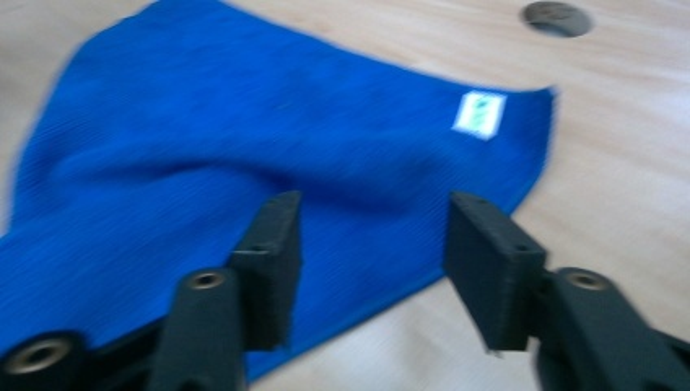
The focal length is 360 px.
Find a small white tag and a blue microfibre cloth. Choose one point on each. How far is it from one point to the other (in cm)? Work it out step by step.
Small white tag: pixel (480, 113), depth ≈ 20.3 cm
Blue microfibre cloth: pixel (212, 113), depth ≈ 21.3 cm
Offset in the image plane ≈ 15.8 cm
Depth offset = 21.3 - 20.3 = 1.0 cm
Distance = √(offset in the image plane² + depth offset²) = √(15.8² + 1.0²) = 15.8 cm
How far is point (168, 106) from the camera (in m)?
0.219
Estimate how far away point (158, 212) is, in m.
0.174
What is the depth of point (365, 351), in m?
0.138
